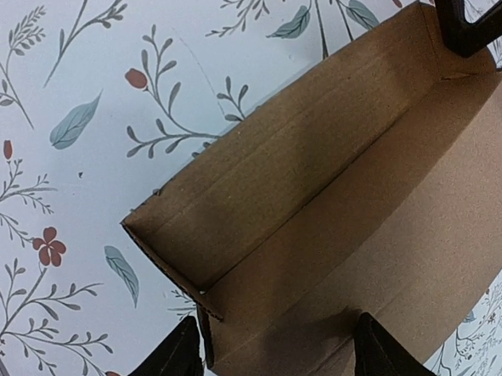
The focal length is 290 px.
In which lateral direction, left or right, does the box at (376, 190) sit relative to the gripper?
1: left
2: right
2: right
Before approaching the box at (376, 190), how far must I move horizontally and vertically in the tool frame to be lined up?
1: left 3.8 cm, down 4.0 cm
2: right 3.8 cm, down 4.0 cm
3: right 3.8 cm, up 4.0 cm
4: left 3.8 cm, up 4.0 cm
3: right 3.8 cm, up 4.0 cm
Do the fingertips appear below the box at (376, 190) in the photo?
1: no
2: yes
2: yes
